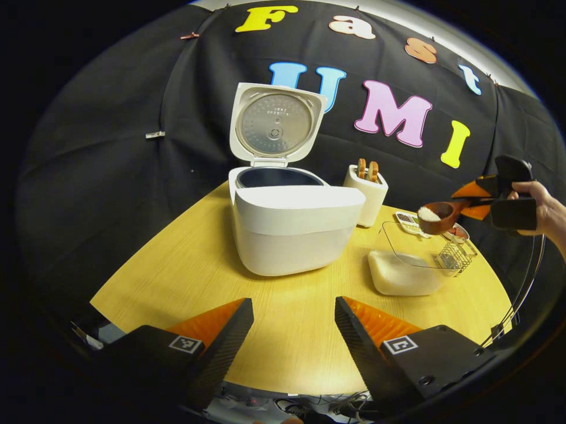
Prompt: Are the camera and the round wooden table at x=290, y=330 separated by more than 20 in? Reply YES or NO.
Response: NO

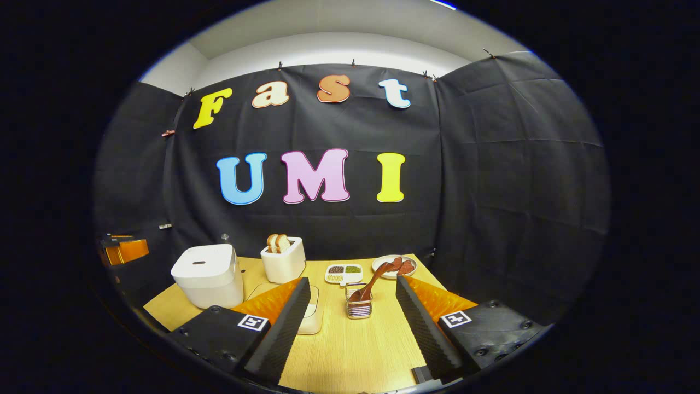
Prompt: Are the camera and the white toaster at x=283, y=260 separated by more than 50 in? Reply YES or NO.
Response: NO

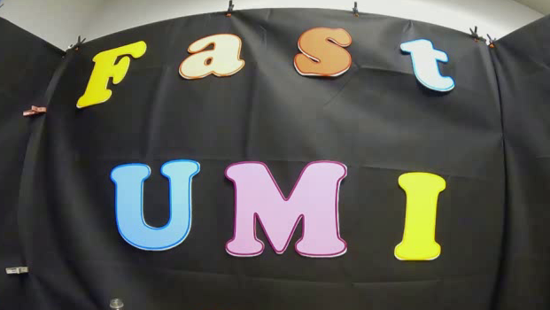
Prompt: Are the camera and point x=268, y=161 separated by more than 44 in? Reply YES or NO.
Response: NO

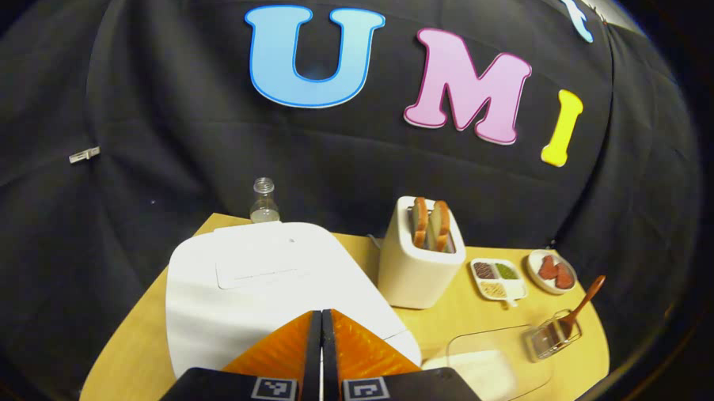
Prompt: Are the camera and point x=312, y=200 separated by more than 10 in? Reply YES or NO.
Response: YES

